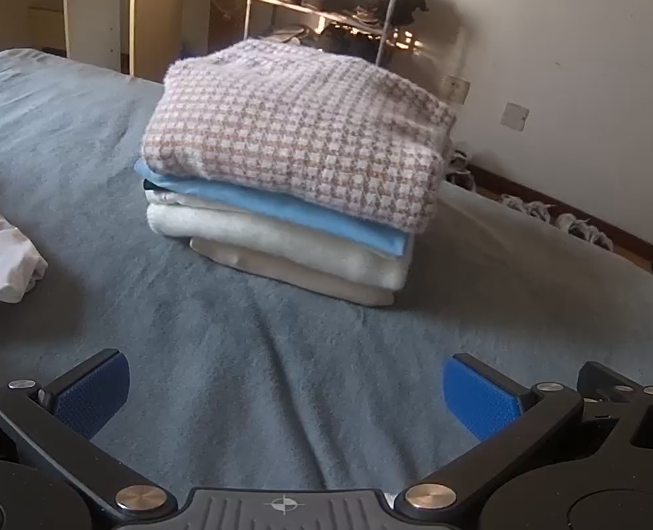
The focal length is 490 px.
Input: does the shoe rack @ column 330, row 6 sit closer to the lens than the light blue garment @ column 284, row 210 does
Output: No
